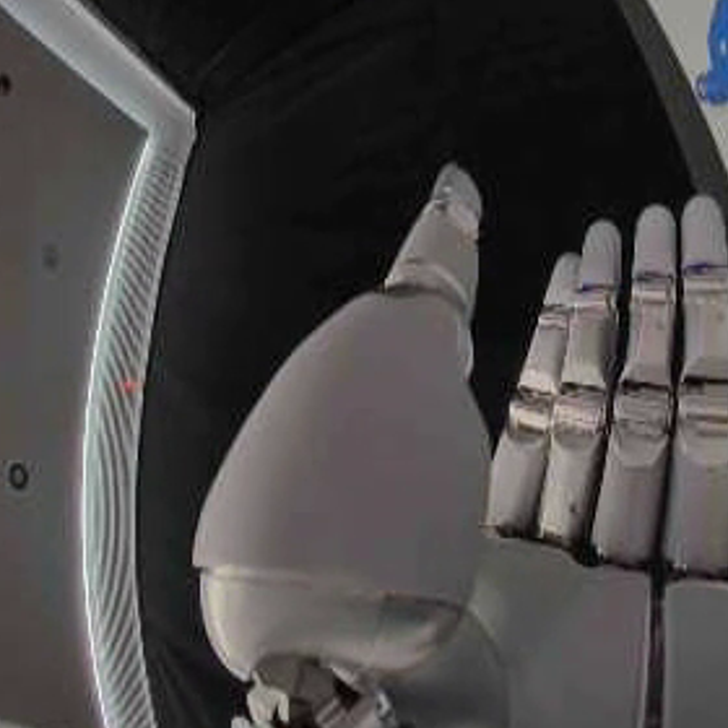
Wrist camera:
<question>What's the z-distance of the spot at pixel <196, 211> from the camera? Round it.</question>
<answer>143 centimeters</answer>
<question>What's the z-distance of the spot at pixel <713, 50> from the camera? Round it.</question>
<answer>10 centimeters</answer>
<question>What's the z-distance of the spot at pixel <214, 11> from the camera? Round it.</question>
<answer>123 centimeters</answer>
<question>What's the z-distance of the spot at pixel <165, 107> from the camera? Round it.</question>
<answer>157 centimeters</answer>
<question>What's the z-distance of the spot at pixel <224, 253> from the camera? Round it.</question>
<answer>121 centimeters</answer>
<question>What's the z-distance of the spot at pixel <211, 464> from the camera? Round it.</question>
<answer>105 centimeters</answer>
